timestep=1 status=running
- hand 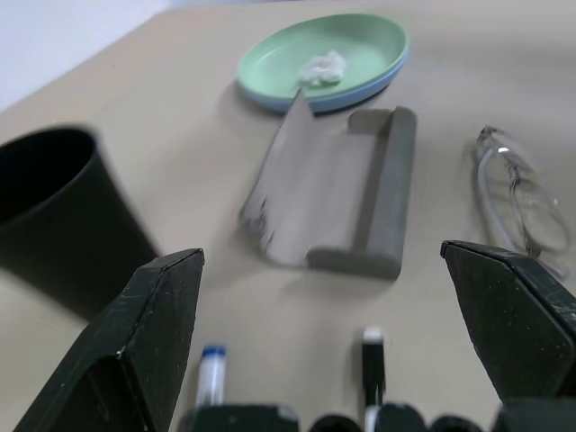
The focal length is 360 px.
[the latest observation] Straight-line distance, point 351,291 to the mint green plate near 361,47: 31.1 centimetres.
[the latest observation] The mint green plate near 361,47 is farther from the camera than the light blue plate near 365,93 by 7.4 centimetres.
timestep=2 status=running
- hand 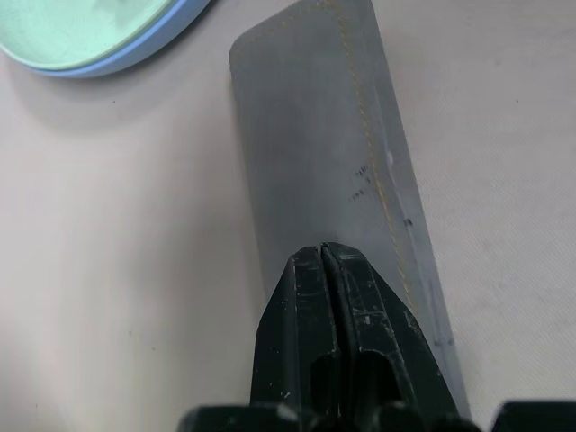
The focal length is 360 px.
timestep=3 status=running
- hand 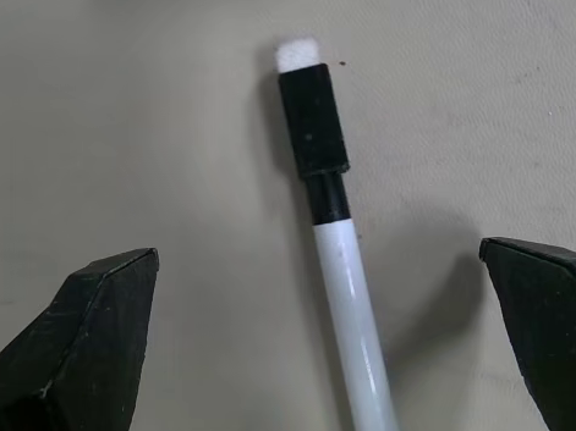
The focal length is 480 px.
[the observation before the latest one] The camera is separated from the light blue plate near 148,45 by 16.2 centimetres.
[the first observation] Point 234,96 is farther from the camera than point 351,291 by 19.2 centimetres.
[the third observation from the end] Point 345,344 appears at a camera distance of 18.7 centimetres.
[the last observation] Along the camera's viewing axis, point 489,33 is 11.3 centimetres out.
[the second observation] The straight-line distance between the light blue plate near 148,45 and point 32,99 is 11.5 centimetres.
